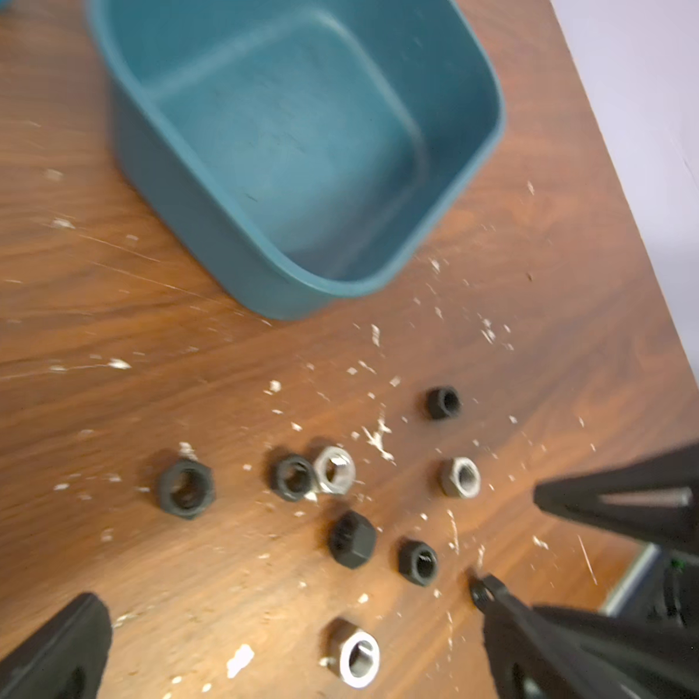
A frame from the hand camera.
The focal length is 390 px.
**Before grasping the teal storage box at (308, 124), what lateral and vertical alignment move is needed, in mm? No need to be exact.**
Right 12 mm, then up 112 mm

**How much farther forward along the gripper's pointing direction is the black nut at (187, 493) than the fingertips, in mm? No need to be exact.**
80 mm

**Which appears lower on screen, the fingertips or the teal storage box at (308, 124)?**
The fingertips

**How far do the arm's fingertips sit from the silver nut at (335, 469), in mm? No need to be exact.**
130 mm

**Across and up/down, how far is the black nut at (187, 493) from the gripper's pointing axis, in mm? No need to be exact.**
Left 49 mm, then down 40 mm

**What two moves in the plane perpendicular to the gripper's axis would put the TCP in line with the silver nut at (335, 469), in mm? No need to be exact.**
Right 25 mm, then down 55 mm

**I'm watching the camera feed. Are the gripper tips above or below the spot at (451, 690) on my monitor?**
Above

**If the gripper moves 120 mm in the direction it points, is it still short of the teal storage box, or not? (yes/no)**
Yes

